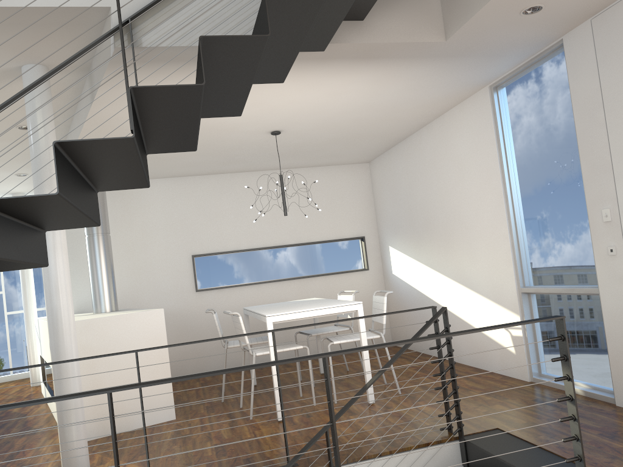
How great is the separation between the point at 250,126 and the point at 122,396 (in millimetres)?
2274

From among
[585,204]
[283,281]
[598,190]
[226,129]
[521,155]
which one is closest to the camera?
[598,190]

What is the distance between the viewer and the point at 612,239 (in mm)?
3019

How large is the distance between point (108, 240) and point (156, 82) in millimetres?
2250

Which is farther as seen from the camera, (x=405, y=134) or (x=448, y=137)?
(x=405, y=134)

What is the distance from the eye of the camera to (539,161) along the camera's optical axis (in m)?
3.65

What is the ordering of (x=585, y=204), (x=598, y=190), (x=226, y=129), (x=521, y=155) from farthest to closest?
(x=226, y=129) > (x=521, y=155) > (x=585, y=204) > (x=598, y=190)

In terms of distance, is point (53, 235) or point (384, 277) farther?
point (384, 277)

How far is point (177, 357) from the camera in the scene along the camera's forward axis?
583 cm

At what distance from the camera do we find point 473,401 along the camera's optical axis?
358cm

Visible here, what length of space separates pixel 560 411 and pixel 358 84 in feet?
7.87

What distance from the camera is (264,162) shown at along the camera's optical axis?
573 cm

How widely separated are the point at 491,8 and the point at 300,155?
3.08 metres

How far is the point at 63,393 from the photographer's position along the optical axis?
3.10 metres

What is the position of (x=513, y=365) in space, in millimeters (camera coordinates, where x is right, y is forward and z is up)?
(1527, 4071, -892)

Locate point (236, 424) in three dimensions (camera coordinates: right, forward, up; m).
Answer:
(-0.51, 3.72, -1.22)

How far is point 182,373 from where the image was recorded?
5.83 metres

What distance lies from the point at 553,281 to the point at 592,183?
795 millimetres

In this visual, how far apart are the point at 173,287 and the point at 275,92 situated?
3.00m

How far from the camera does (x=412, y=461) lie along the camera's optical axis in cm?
286

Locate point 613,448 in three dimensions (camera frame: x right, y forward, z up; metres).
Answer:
(1.41, 2.51, -0.94)

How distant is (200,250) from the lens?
5.97 meters
